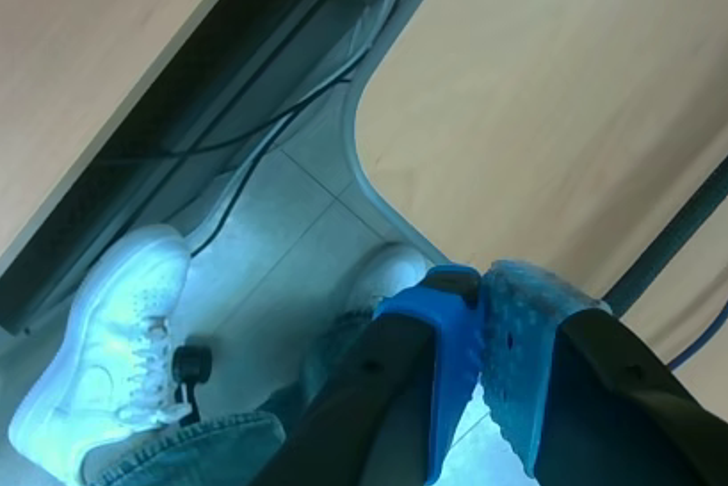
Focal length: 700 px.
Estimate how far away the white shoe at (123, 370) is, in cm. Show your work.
Real span ≈ 25.3 cm
Edges: (65, 484), (186, 248)
Span in pixels = √((186 - 65)² + (484 - 248)²) = 265 px
Distance = focal length · real span / span in pixels = 700 · 25.3 / 265 = 66.8 cm
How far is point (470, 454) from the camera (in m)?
1.320
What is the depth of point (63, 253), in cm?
58.6
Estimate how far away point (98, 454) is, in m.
0.651
